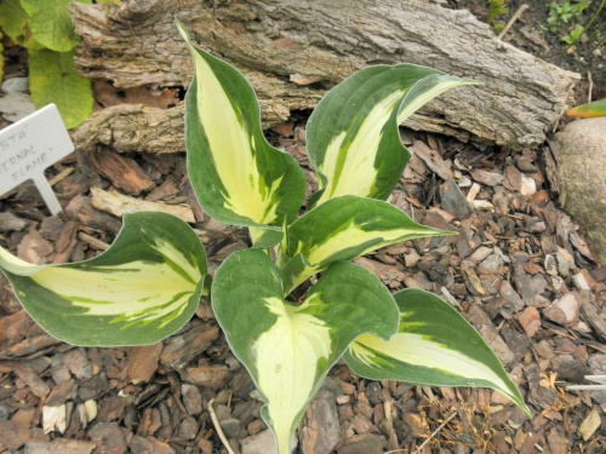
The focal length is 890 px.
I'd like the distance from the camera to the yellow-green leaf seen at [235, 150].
586 millimeters
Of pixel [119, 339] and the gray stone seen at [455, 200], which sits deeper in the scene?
The gray stone seen at [455, 200]
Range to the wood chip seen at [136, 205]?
664 millimeters
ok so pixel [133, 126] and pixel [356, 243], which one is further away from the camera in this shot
Pixel [133, 126]
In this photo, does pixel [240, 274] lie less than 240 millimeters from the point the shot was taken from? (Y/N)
N
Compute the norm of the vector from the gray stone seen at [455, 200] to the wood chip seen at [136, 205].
263 millimeters
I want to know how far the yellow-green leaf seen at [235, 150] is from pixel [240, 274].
87 millimeters
